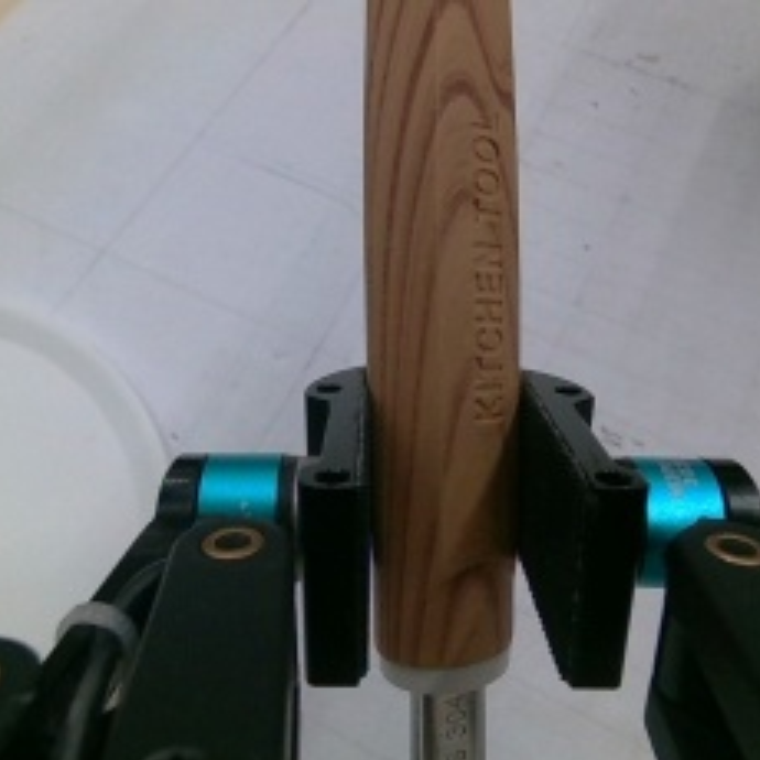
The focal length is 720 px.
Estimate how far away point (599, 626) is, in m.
0.069
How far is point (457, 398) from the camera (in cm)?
8.1
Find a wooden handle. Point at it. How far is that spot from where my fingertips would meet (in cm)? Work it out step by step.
Where the fingertips would meet: at (435, 444), depth ≈ 11.4 cm
Wooden handle: at (437, 110), depth ≈ 8.3 cm
Ahead = object depth - fingertip depth = 8.3 - 11.4 = -3.1 cm
Right of the fingertips ≈ -0.2 cm
Down from the fingertips ≈ -4.1 cm
Total distance = sqrt(ahead^2 + right^2 + down^2) = sqrt((-3.1)^2 + (-0.2)^2 + (-4.1)^2) = 5.1 cm
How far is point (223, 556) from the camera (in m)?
0.061
